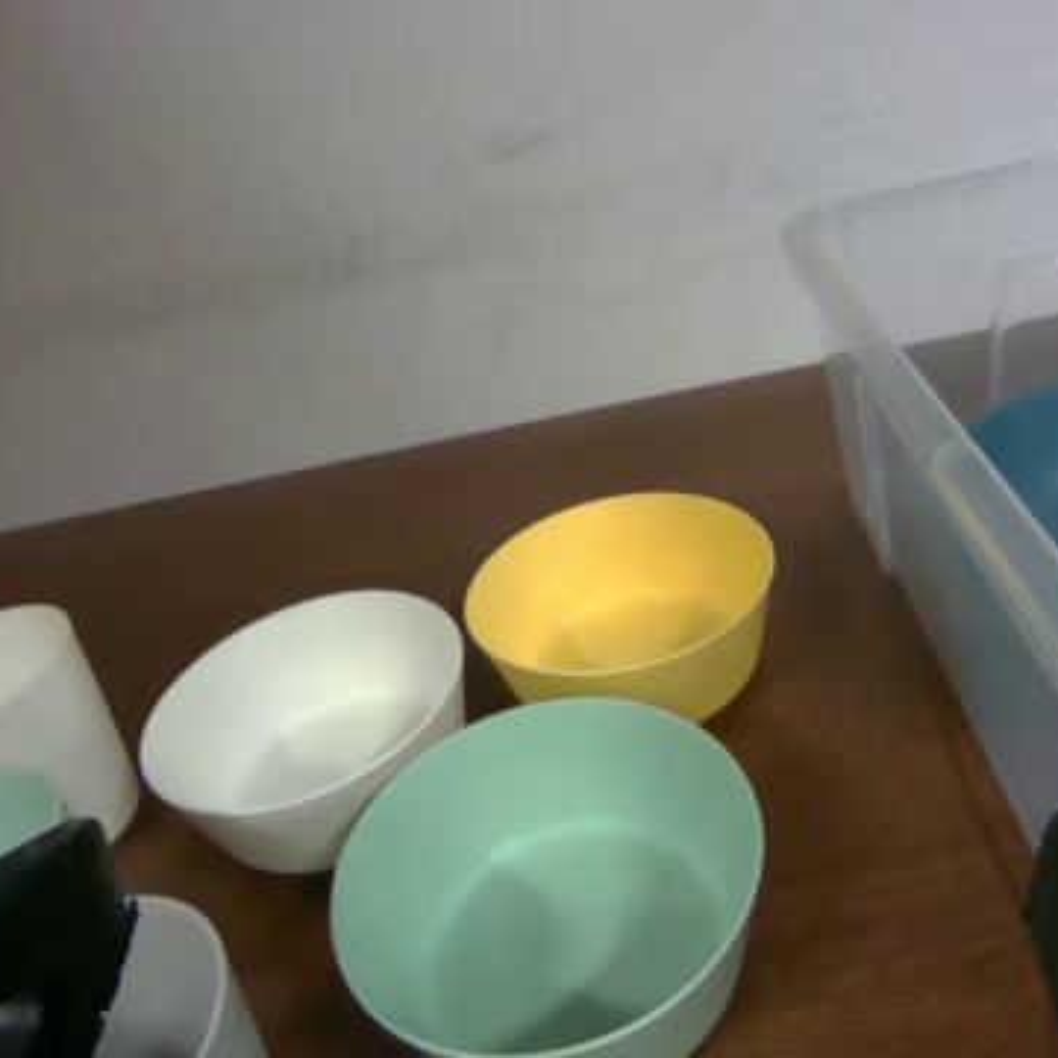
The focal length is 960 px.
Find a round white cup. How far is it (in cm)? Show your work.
Location: (312, 703)
Edge pixels: (204, 828), (414, 598)
Apparent size = sqrt((414 - 204)^2 + (828 - 598)^2) = 311 px
Physical size: about 11.5 cm
Distance = focal length * physical size / apparent size = 960 * 11.5 / 311 = 35.5 cm
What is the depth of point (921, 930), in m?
0.267
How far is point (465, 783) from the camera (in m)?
0.303
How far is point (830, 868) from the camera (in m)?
0.291
